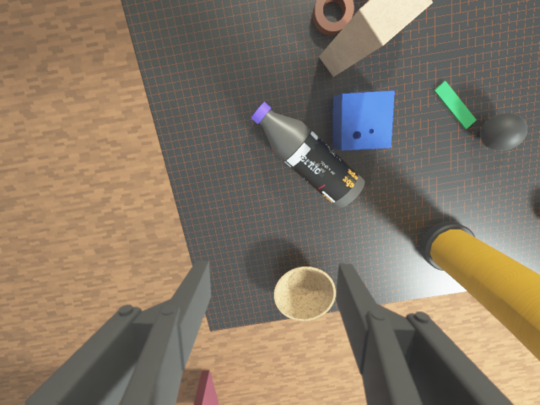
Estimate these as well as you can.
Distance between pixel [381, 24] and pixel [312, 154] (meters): 0.18 m
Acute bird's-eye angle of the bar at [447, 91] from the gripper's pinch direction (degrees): 43°
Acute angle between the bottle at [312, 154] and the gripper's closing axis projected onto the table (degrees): 40°
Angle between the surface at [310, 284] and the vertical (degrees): 89°
